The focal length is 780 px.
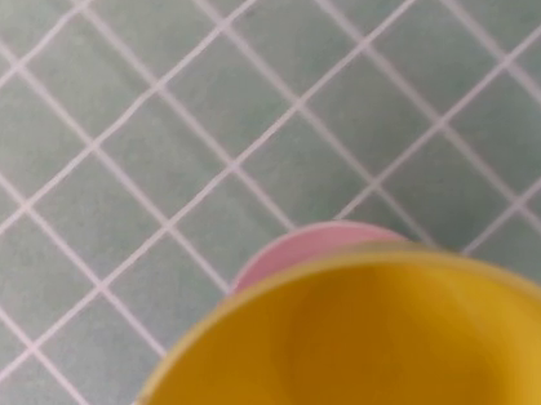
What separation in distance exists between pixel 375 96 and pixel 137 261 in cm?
12.8

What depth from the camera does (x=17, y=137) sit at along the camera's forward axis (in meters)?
0.359

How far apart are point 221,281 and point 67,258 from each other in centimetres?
6.9

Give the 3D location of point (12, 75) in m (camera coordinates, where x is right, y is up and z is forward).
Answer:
(-0.115, 0.057, 0.362)

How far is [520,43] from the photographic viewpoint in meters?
0.346

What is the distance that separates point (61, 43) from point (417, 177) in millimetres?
170

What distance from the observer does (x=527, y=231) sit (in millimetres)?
337

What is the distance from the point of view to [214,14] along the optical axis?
0.357 m

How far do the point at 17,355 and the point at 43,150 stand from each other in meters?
0.092

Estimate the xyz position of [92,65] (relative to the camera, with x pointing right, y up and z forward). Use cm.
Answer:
(-7.9, 6.1, 35.9)

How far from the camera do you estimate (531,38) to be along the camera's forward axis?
13.62 inches

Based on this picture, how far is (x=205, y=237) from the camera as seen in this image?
346mm

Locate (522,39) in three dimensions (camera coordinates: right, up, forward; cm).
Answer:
(11.1, 7.2, 34.6)

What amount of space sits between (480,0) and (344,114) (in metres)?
0.079

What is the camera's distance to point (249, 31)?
355 millimetres

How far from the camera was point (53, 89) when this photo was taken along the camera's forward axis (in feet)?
1.180

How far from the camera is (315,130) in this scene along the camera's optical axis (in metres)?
0.348

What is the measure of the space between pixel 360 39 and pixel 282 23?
36mm
